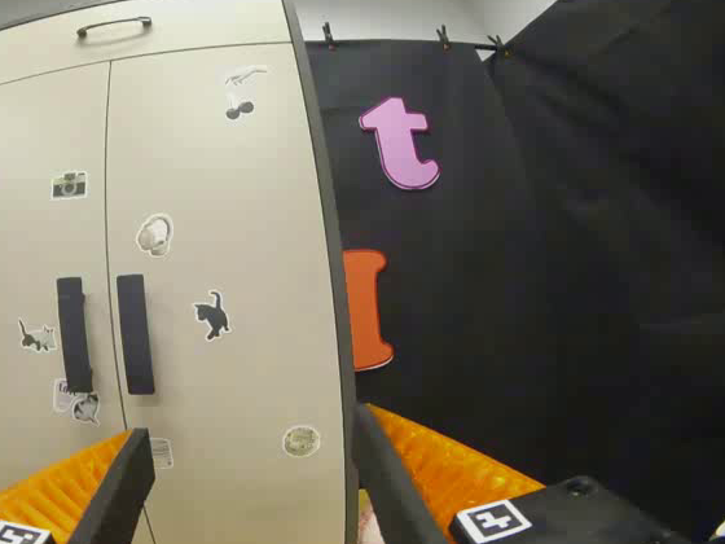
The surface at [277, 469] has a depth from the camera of 46 cm.
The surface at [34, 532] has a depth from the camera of 5 cm.
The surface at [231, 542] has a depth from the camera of 43 cm.
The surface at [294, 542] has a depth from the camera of 46 cm.
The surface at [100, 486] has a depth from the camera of 9 cm.
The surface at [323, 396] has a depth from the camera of 48 cm.
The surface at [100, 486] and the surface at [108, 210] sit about 45 cm from each other.
